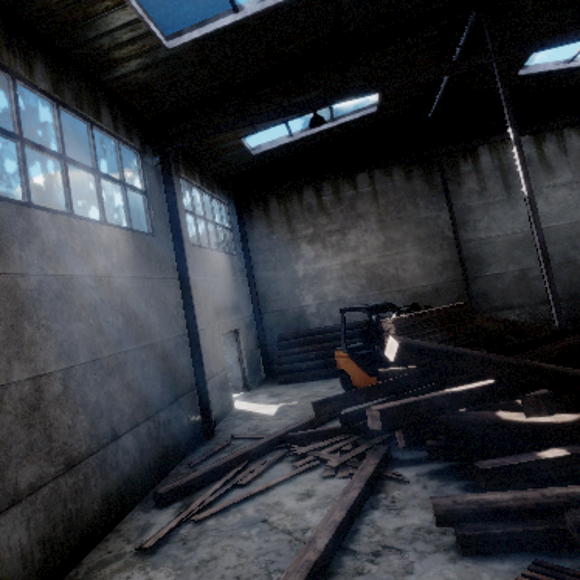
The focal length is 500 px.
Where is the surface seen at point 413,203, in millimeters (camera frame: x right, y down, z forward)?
(4593, -3322, 19290)

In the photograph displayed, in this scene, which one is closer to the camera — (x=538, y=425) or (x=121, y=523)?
(x=538, y=425)

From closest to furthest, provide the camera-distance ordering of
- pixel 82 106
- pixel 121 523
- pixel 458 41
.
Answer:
1. pixel 121 523
2. pixel 82 106
3. pixel 458 41

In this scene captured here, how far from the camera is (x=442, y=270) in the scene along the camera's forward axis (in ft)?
63.0

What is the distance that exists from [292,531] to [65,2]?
825 cm

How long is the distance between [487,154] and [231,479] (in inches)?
611

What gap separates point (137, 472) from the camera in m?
8.45

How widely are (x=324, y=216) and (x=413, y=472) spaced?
1293cm

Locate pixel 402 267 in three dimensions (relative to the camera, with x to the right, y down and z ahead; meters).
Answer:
(4.16, -0.92, 19.38)

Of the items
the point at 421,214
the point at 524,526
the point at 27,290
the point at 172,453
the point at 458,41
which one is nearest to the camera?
the point at 524,526

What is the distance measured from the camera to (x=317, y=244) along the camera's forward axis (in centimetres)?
1977

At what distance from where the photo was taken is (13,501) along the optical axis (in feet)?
18.0

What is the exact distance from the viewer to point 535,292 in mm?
18826

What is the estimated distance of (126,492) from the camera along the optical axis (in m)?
8.00

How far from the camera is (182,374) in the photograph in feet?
36.8

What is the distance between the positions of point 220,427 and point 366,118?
440 inches

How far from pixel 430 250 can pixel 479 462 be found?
13.6 metres

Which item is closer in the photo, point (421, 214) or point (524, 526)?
point (524, 526)

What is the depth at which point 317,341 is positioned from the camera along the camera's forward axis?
1808cm

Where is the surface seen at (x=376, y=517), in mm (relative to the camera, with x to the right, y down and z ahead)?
(1063, 2889, 6790)

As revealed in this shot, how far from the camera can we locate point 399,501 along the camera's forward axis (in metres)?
7.16

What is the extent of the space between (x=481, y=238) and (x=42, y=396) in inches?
655

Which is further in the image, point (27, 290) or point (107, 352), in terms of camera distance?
point (107, 352)
